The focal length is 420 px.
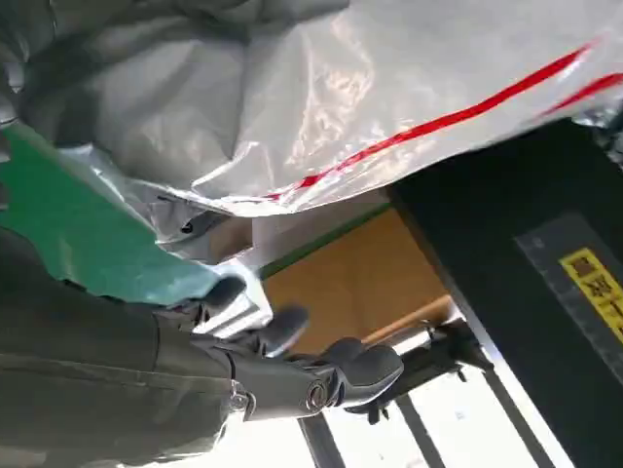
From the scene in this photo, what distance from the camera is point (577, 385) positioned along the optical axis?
0.867 feet

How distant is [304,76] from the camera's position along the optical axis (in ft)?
0.332

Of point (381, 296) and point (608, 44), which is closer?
point (608, 44)

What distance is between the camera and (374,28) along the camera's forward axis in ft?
0.327

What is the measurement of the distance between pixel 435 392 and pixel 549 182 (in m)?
2.771

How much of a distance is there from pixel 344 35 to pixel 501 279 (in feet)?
0.804

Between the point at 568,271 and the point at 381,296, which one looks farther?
the point at 381,296

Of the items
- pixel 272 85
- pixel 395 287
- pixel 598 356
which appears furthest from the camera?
pixel 395 287

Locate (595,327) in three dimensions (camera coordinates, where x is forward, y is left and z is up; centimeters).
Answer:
(27.3, -17.9, -5.9)

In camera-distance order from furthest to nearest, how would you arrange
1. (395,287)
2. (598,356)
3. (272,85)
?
1. (395,287)
2. (598,356)
3. (272,85)

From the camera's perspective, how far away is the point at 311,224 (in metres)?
0.352

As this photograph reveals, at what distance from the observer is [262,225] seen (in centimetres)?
31.8

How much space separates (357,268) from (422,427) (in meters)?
2.603

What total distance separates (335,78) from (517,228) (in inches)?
9.74

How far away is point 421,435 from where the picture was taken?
2653mm

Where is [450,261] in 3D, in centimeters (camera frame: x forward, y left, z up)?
(30.8, -9.9, -2.0)

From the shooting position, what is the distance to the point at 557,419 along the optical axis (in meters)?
0.260

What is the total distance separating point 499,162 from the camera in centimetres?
32.4

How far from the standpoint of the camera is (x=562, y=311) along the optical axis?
0.280 m

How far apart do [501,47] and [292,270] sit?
38.5 cm

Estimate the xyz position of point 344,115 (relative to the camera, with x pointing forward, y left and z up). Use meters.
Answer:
(0.109, -0.008, 0.030)

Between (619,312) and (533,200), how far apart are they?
89 mm

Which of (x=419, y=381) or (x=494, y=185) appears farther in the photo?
(x=419, y=381)
